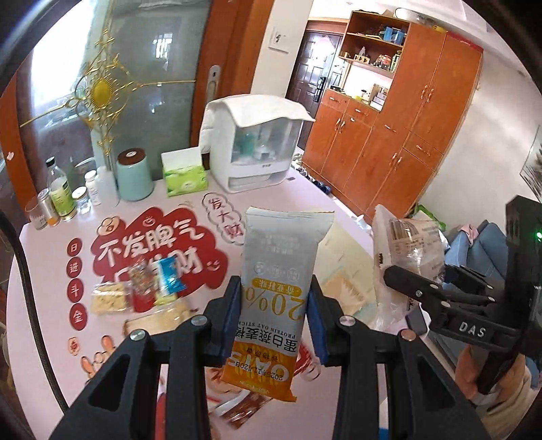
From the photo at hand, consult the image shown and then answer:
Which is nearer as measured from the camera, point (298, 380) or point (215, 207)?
point (298, 380)

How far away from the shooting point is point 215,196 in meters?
0.618

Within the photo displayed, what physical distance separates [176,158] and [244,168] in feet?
0.694

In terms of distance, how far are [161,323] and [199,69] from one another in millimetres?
660

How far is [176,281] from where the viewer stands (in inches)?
14.45

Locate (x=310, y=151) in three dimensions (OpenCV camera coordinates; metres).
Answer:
(0.477, -0.897, 2.267)

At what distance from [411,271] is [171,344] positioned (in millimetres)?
163

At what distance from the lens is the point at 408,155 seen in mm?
1397

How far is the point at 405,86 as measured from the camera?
1.141 meters

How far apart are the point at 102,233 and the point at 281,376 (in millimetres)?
560

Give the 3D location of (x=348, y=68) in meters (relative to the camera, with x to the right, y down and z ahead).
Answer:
(0.908, -1.858, 1.751)

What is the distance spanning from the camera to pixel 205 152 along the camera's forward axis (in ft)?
2.055

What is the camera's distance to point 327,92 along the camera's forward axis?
5.881ft

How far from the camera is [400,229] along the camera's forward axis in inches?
5.63

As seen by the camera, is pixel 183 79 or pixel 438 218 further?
pixel 438 218

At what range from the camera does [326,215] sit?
0.113m

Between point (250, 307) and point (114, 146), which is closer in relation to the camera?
point (250, 307)

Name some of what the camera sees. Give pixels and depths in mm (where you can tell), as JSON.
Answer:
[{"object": "pink table", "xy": [44, 270]}, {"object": "green tissue box", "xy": [185, 176], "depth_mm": 563}, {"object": "white covered appliance", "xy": [253, 149], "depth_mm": 580}, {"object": "mint canister", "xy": [133, 176], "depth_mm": 473}, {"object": "clear printed snack bag", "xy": [406, 237]}]
